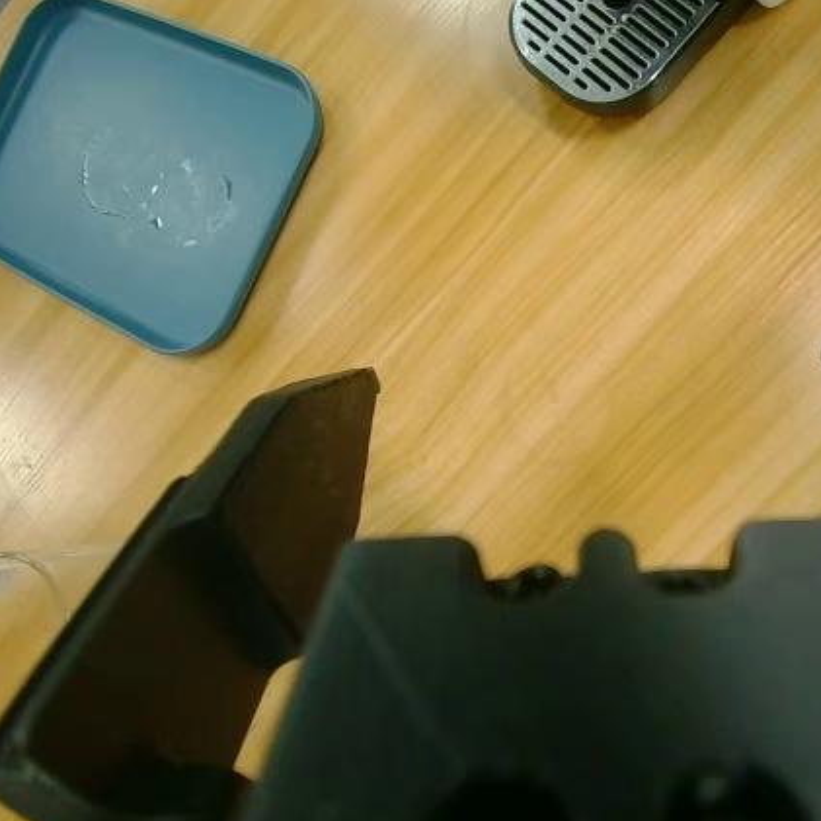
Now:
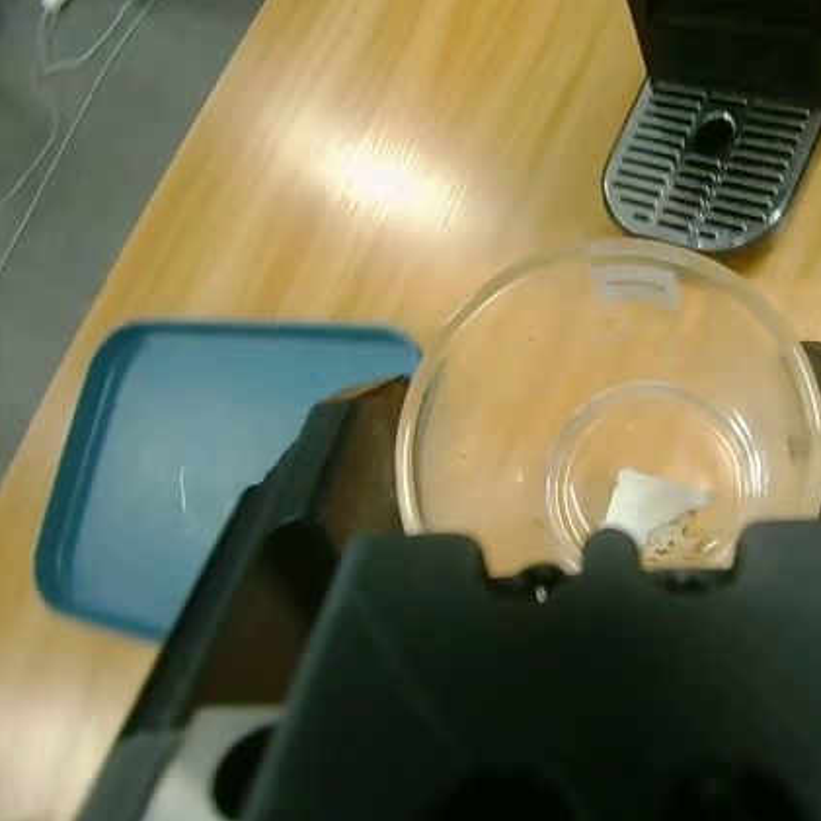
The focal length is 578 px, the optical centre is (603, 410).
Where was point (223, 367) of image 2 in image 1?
[143, 60]
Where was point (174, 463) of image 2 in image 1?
[84, 137]
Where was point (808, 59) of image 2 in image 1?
out of view
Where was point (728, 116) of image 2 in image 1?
out of view
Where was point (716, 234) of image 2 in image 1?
[588, 86]
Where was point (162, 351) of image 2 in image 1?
[93, 28]
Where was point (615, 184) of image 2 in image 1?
[523, 4]
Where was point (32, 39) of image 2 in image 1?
out of view
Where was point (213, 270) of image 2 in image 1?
out of view
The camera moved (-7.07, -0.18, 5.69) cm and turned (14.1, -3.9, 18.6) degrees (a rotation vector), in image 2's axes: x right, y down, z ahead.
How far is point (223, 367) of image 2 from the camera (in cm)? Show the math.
Match in image 1: (143, 60)
Lens distortion: too large to triangulate
Estimated depth ≈ 32.7 cm
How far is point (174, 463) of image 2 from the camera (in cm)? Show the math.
Match in image 1: (84, 137)
Lens distortion: too large to triangulate
Estimated depth ≈ 32.1 cm
